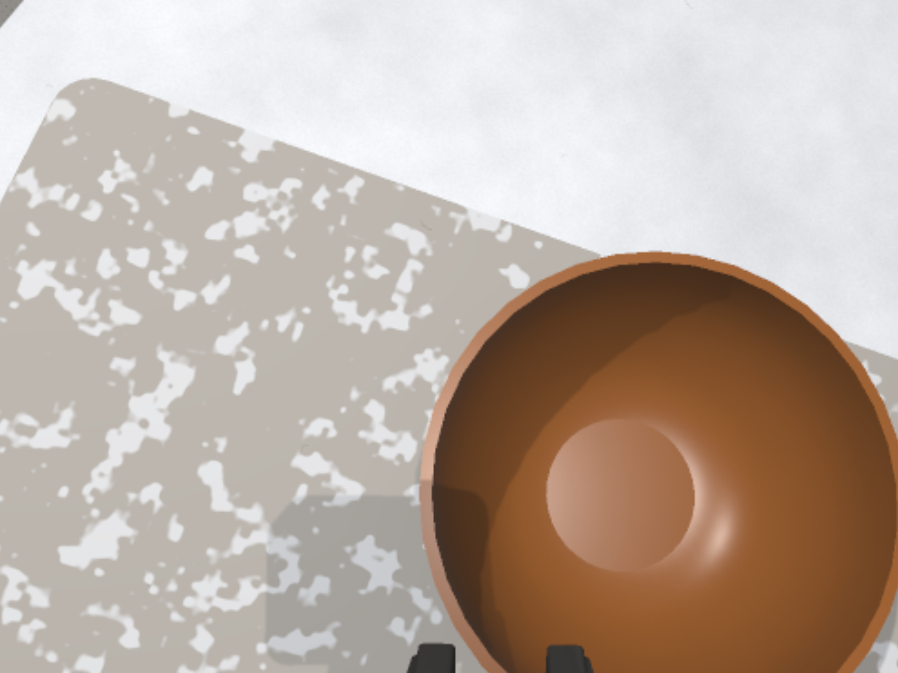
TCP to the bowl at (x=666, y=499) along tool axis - 11 cm
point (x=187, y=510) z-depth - 22 cm
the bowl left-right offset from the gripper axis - 5 cm to the right
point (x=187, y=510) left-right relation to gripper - Left
